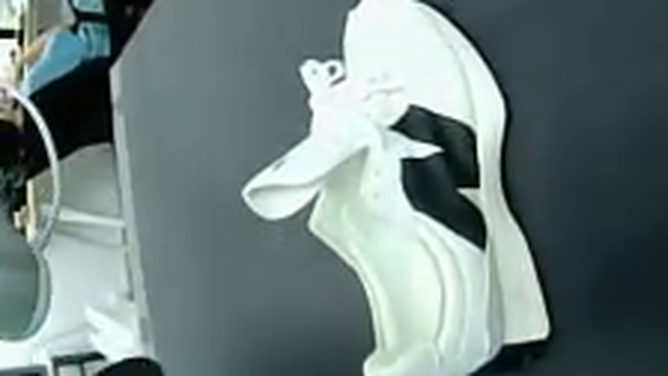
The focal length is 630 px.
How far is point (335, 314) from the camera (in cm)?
60.8
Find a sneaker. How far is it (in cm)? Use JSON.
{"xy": [401, 222], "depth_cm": 37.6}
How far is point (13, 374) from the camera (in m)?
2.551
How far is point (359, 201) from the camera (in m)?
0.411
